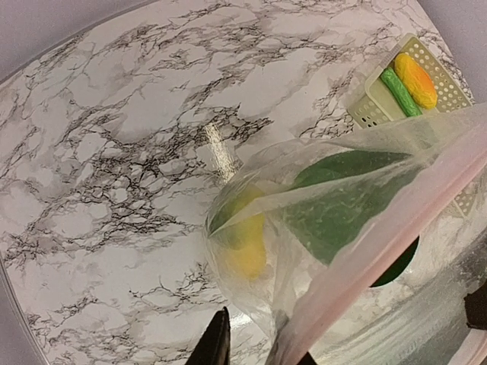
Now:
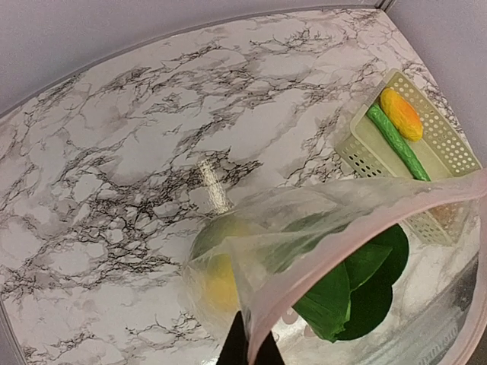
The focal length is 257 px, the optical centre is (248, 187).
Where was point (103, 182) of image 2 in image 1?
[107, 140]
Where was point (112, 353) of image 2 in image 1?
[115, 317]
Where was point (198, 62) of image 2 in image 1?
[207, 19]
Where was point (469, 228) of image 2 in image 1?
[479, 202]
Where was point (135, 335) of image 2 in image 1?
[139, 298]
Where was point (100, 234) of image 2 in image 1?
[103, 194]
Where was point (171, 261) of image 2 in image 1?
[177, 220]
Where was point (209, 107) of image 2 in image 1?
[218, 63]
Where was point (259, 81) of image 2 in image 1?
[270, 39]
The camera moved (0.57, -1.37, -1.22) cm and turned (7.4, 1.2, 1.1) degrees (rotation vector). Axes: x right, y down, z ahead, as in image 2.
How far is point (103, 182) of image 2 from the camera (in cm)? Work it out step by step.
Match in image 1: (107, 140)
Lens distortion: too large to triangulate
Estimated depth ~ 36.9 cm
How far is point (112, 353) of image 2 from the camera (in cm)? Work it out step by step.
Match in image 1: (115, 317)
Lens distortion: too large to triangulate
Estimated depth ~ 31.1 cm
